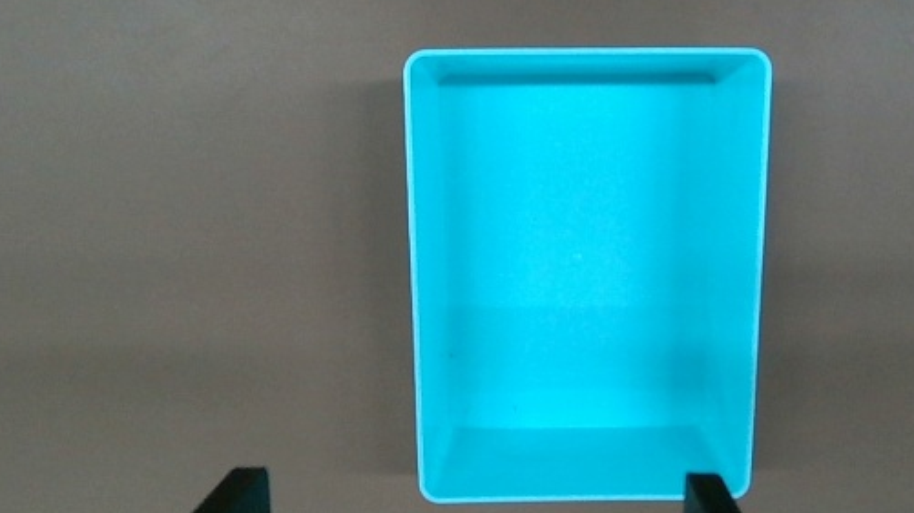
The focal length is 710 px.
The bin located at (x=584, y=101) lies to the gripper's right.
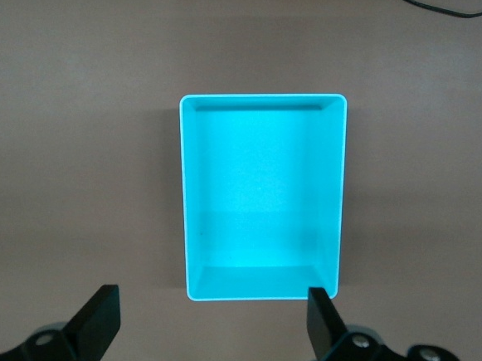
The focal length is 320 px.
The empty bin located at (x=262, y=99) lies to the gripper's right.
